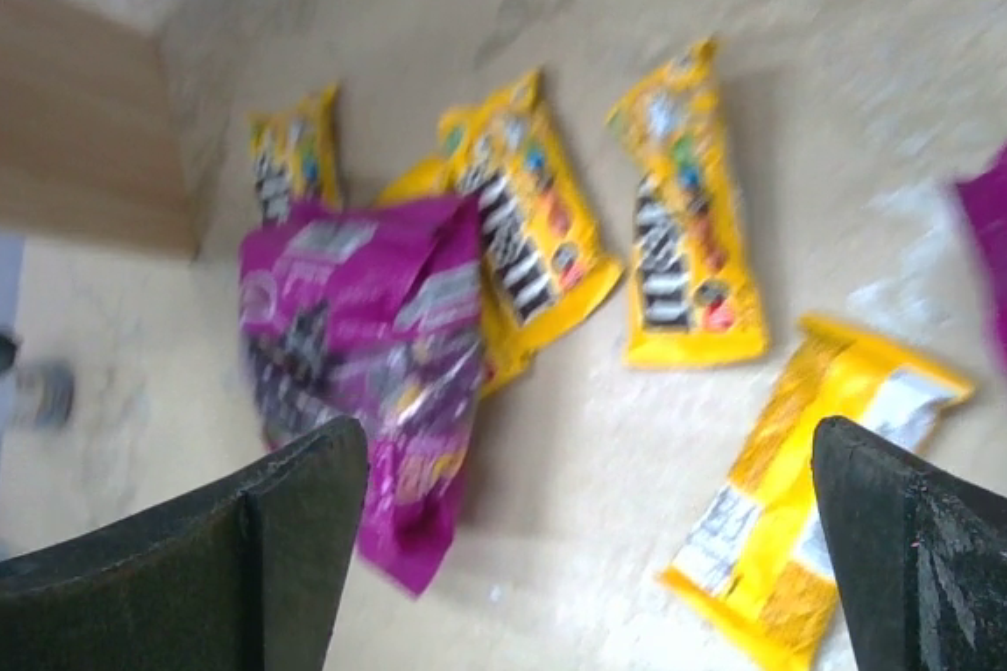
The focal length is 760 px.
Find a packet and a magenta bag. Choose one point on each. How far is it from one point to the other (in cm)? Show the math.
Packet: pixel (694, 288), depth: about 29.9 cm
Magenta bag: pixel (358, 319), depth: about 32.7 cm
Gap across the image: about 14.1 cm
Depth gap = 32.7 - 29.9 = 2.8 cm
Total distance = sqrt(gap across the image^2 + depth gap^2) = sqrt(14.1^2 + 2.8^2) = 14.4 cm
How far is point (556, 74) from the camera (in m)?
0.366
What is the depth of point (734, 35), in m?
0.317
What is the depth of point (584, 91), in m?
0.356
